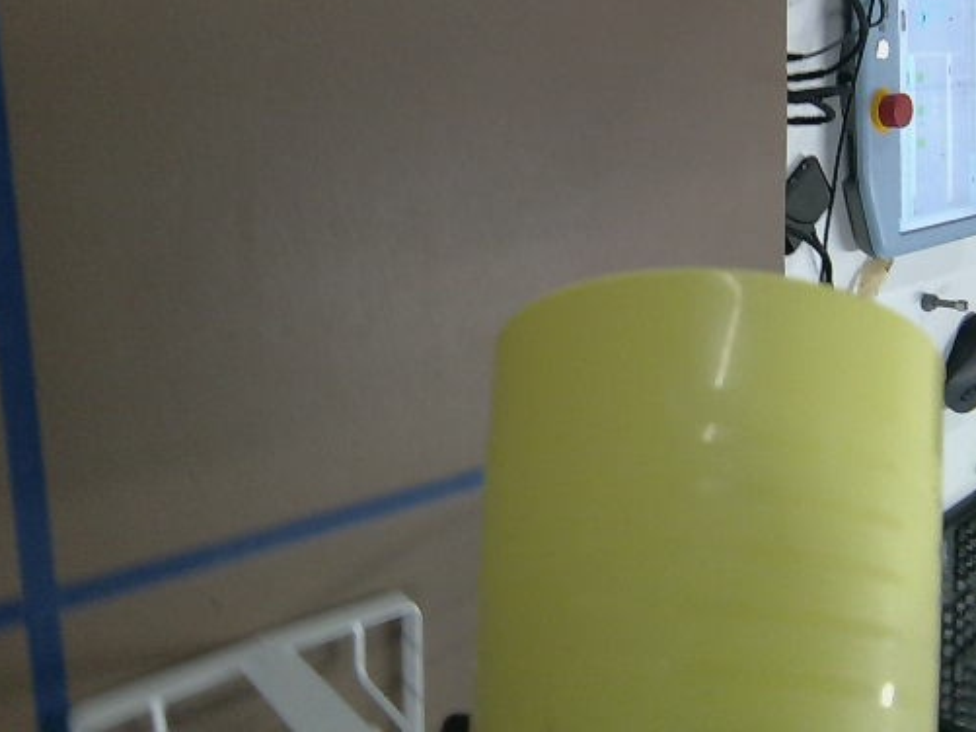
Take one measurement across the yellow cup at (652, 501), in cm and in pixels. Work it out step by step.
True span ≈ 6.2 cm
Edge pixels: (485, 499), (940, 505)
Span in pixels = √((940 − 485)² + (505 − 499)²) = 455 px
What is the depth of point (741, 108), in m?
0.509
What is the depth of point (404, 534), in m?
0.446
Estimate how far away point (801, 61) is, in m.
0.657
